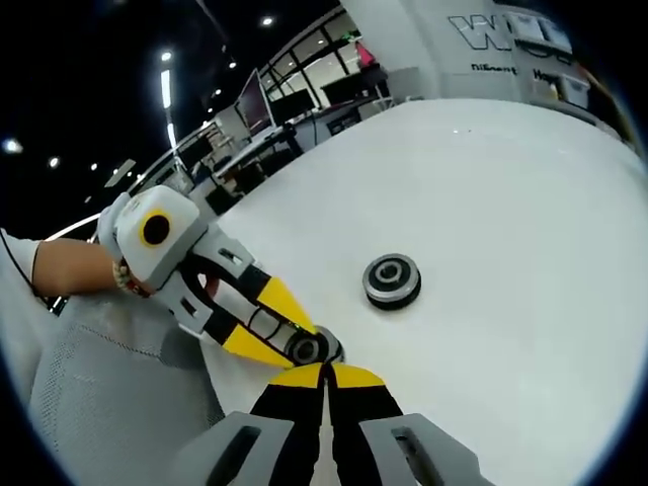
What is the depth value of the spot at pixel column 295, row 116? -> Depth: 2284 mm.
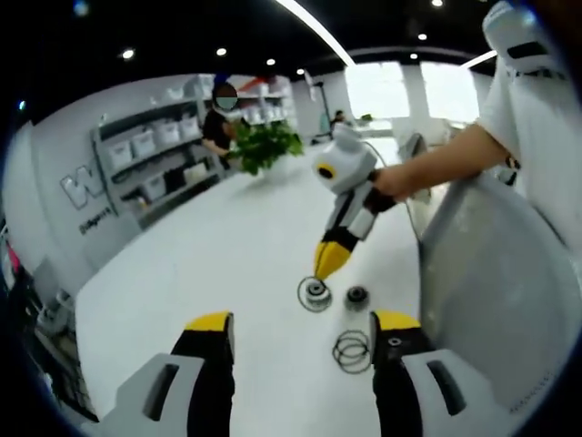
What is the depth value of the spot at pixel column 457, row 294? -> Depth: 192 mm.
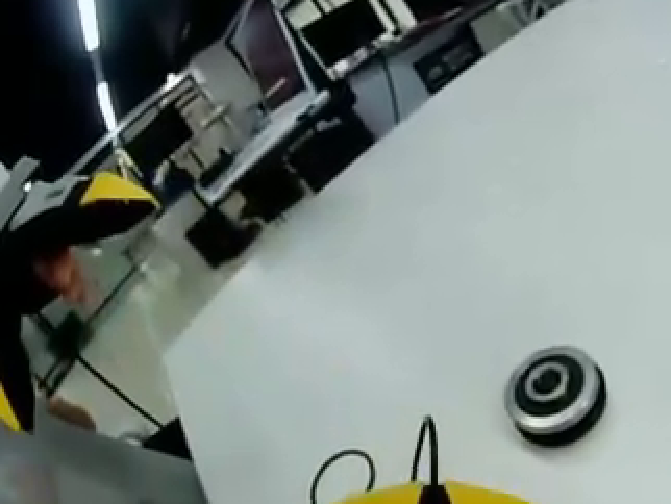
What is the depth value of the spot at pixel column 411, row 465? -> Depth: 195 mm.
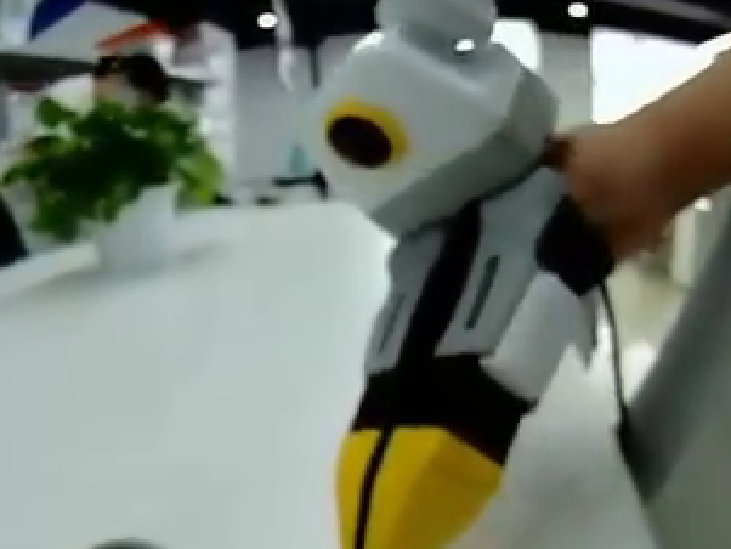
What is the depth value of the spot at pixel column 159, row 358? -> Depth: 370 mm.
